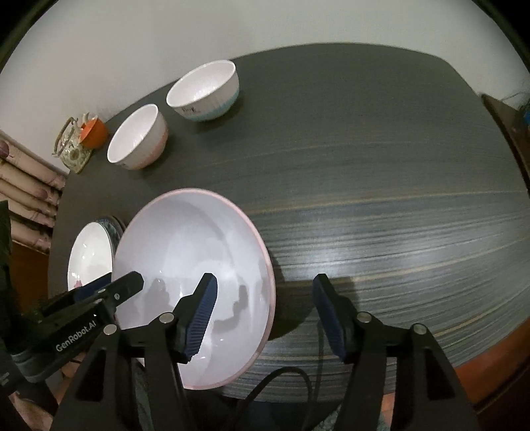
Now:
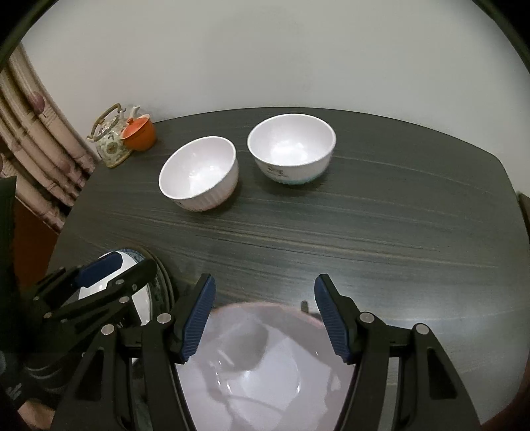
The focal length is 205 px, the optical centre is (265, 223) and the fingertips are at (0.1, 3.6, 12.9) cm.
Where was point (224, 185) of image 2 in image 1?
[152, 137]
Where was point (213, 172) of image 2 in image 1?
[144, 131]
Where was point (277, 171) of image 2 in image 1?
[190, 110]
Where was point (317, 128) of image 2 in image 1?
[220, 67]
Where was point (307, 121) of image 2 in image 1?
[212, 66]
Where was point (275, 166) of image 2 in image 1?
[186, 106]
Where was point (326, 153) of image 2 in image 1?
[225, 81]
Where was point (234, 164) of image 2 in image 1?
[158, 119]
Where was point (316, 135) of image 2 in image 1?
[219, 72]
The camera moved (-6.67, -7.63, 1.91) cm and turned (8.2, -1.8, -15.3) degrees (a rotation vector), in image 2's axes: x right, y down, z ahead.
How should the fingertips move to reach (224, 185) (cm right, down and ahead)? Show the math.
In image 1: (152, 137)
Lens distortion: too large to triangulate
Depth ≈ 23.1 cm
Right of the camera ≈ -4.7 cm
Down from the camera ≈ -4.5 cm
Offset = (right, down, depth) - fingertips = (-4.7, -4.5, 23.1) - (0.1, 3.6, 12.9) = (-4.8, -8.1, 10.2) cm
Would the fingertips close on that exact spot? no
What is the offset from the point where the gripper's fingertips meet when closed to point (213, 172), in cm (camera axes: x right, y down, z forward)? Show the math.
In image 1: (144, 131)
Lens distortion: too large to triangulate
Depth ≈ 29.8 cm
Right of the camera ≈ -7.9 cm
Down from the camera ≈ -7.7 cm
Offset = (right, down, depth) - fingertips = (-7.9, -7.7, 29.8) - (0.1, 3.6, 12.9) = (-8.0, -11.3, 16.9) cm
Would the fingertips close on that exact spot? no
